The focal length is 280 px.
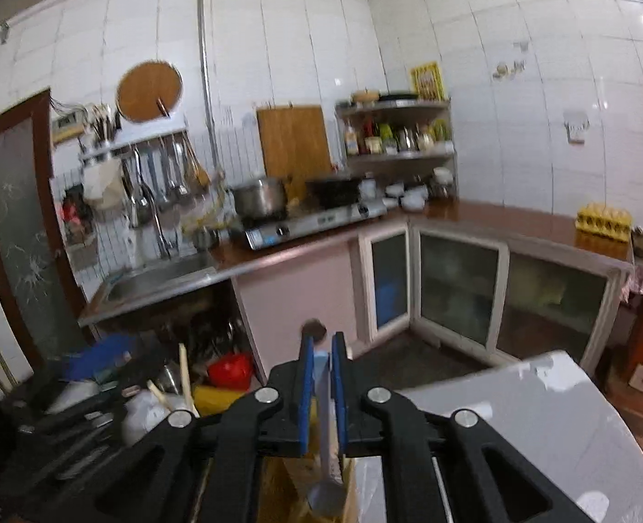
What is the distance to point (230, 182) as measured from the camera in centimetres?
145.8

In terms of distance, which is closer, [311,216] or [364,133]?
[311,216]

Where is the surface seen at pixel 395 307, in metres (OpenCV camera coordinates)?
(0.410, 0.256, 1.522)

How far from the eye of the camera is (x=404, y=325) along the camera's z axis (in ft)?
5.213

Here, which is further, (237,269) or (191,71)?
(191,71)

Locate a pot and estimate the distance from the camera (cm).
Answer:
(260,197), 117.9 cm

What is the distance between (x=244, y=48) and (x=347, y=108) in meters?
0.758

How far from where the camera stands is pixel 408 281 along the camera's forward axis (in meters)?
1.510

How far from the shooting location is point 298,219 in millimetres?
1178

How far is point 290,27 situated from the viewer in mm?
1376

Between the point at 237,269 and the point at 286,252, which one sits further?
the point at 286,252

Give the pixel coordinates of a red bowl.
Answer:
(230,370)

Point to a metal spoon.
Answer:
(327, 494)

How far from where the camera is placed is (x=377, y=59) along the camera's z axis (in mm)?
1760

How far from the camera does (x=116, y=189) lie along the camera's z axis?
1.047 meters

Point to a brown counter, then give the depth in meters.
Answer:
(503,222), 1.085 meters

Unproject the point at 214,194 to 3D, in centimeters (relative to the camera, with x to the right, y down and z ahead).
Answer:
(-57.1, -36.0, 141.1)

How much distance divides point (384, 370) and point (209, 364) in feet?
2.932

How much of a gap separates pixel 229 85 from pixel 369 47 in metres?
1.169

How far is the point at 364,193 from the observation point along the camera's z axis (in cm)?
157.0

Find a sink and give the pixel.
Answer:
[154,282]

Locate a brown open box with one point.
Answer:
(283,494)

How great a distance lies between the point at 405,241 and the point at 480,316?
1.784 feet
